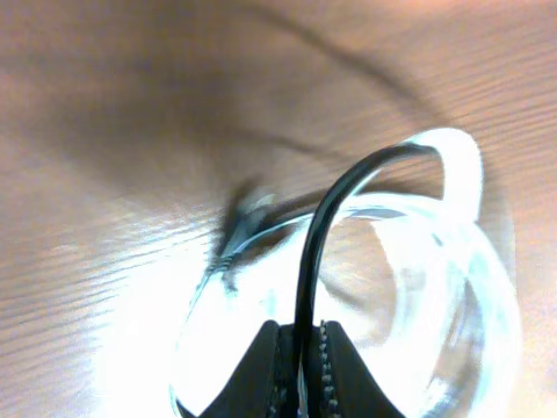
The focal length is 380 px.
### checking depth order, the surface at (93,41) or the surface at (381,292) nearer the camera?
Between the surface at (93,41) and the surface at (381,292), the one more in the foreground is the surface at (93,41).

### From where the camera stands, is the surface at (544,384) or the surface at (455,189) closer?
The surface at (544,384) and the surface at (455,189) differ in depth, and the closer of them is the surface at (455,189).

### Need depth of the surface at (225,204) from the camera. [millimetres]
The camera's distance to the surface at (225,204) comes out to 167 mm.

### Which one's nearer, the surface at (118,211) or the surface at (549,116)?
Of the surface at (118,211) and the surface at (549,116), the shallower in depth is the surface at (118,211).

